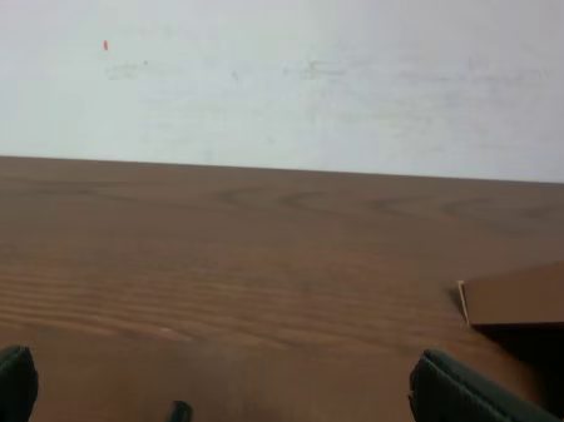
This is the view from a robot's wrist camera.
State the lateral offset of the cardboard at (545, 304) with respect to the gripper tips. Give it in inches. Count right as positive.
8.4
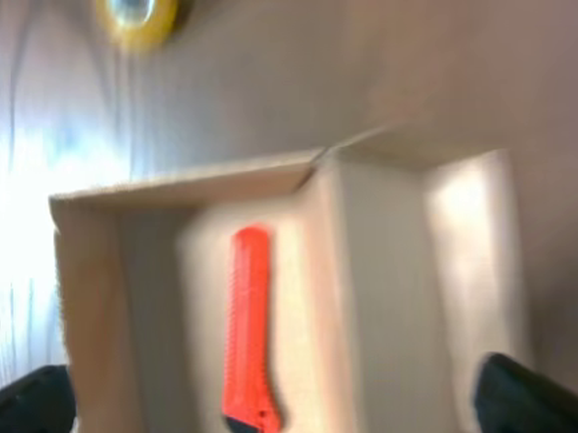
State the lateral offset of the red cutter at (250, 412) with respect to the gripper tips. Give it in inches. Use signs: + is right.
-0.4
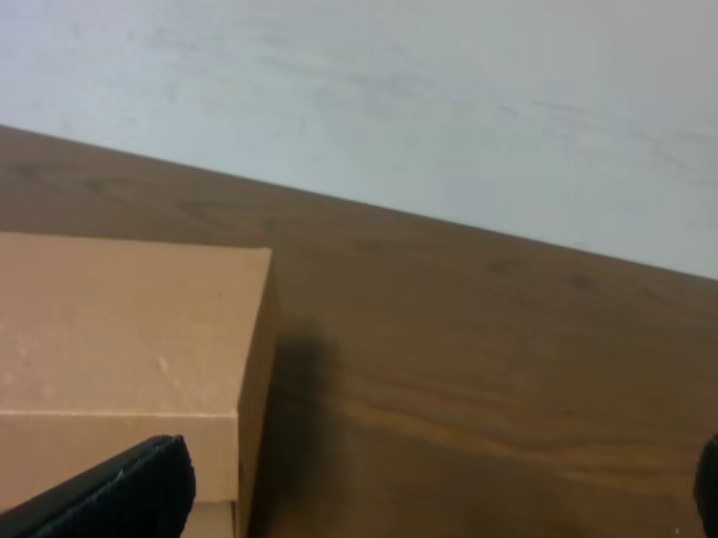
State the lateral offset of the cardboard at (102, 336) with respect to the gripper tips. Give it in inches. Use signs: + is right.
-5.3
